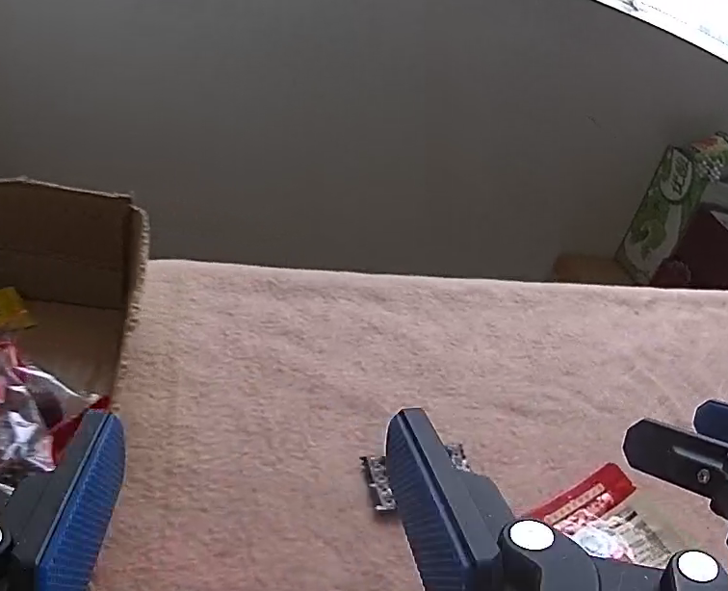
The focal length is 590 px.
If you measured from the camera, would pixel (597, 277) or pixel (487, 68) be closer? Reply in plain English.
Answer: Pretty sure it's pixel (487, 68).
In this picture, how far from the camera is pixel (672, 537)? No need to be exact. Reply in plain English.
Answer: It's roughly 25 centimetres from the lens.
Which object, pixel (443, 171) or pixel (285, 405), has more distance to the camera? Reply in plain English.
Answer: Pixel (443, 171), it's more distant.
Determine the distance from pixel (487, 68) to pixel (603, 299). No need to be exact. Reply in plain English.
Answer: Around 45 centimetres.
Work out how far pixel (603, 299) is from the camera's viewpoint. No need to be exact. Reply in plain English.
Answer: I'd say 42 centimetres.
How far is pixel (523, 245) from me, looking through this camera? No need to be exact. Reply in plain English.
Answer: Maybe 98 centimetres.
